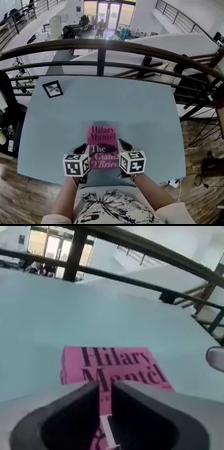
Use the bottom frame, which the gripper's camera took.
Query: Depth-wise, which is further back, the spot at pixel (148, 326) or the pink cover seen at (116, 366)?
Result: That's the spot at pixel (148, 326).
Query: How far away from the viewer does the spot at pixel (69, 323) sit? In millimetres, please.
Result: Close to 409 mm.
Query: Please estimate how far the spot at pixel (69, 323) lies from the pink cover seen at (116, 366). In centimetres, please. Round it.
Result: 22 cm
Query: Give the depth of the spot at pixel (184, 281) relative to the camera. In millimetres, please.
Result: Somewhere near 2713 mm.
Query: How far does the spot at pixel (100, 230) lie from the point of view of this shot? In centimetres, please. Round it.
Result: Maybe 56 cm.
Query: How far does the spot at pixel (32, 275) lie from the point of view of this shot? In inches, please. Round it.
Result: Maybe 21 in.
